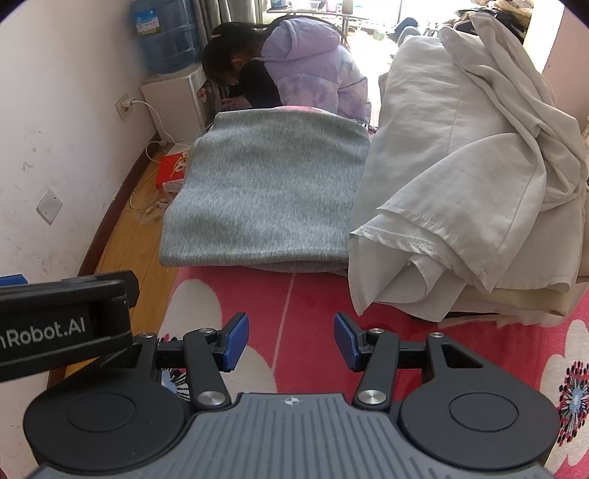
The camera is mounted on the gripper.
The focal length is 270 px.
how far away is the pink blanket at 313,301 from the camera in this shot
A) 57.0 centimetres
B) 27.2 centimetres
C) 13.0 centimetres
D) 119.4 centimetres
B
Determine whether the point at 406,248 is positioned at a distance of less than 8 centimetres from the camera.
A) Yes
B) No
B
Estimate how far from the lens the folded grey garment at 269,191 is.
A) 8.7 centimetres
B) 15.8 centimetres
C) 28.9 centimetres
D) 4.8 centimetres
C
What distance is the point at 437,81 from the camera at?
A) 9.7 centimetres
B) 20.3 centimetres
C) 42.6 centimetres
B
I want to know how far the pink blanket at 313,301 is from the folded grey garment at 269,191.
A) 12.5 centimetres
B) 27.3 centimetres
A
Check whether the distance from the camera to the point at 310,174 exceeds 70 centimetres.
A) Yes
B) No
B
